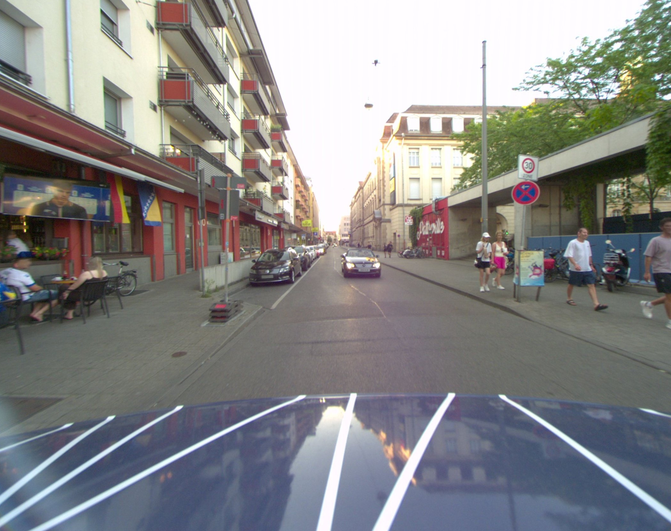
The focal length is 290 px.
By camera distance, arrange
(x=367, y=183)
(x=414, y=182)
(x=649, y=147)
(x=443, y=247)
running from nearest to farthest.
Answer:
(x=649, y=147) → (x=443, y=247) → (x=414, y=182) → (x=367, y=183)

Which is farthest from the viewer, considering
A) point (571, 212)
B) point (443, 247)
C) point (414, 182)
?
point (414, 182)

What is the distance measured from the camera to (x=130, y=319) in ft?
22.4

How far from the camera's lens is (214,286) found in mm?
10216

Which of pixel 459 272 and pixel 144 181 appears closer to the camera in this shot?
pixel 144 181

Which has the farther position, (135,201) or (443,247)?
(443,247)

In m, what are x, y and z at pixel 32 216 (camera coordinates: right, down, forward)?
(-6.46, -1.06, 6.63)

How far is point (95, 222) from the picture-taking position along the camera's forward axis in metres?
7.40

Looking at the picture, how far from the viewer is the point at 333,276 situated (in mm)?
14987

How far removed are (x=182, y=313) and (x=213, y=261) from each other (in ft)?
31.6

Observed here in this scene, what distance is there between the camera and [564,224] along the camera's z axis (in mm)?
13541

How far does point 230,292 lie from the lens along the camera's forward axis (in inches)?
432

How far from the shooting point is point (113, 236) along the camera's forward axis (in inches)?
393

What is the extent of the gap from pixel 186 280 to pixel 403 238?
1378 inches

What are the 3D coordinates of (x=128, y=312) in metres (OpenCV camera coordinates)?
(-4.97, 1.12, 7.46)

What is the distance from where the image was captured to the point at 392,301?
27.6 feet

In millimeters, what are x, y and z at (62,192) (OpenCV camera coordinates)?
(-6148, -1659, 6923)

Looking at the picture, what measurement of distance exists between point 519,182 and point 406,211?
36.9 meters

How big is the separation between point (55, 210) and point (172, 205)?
208 inches

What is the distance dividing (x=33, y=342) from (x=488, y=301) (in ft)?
31.8

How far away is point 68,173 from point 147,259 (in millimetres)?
3843

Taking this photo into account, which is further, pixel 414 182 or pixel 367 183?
pixel 367 183

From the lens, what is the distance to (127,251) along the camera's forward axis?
34.7ft
